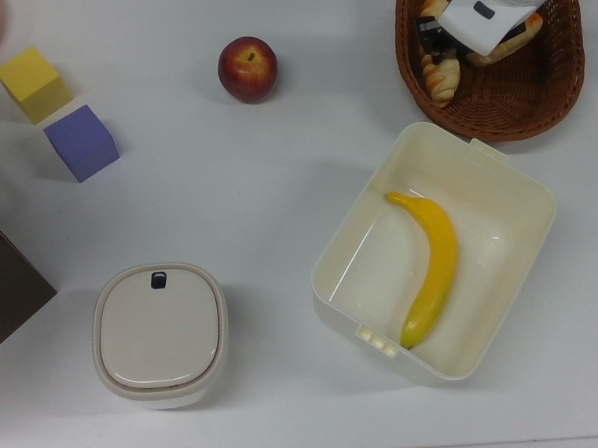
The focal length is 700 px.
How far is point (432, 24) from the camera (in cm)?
81.9
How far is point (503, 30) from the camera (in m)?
0.701
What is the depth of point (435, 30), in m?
0.825
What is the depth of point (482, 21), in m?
0.701
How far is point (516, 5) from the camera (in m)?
0.696
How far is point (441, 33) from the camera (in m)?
0.867
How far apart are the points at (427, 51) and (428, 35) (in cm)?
4.7
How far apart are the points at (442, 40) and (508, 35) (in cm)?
7.8
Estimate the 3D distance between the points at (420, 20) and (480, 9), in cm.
12.9
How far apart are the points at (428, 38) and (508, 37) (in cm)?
10.7
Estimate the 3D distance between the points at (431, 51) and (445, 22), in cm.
15.6
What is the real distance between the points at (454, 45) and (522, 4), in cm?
15.6
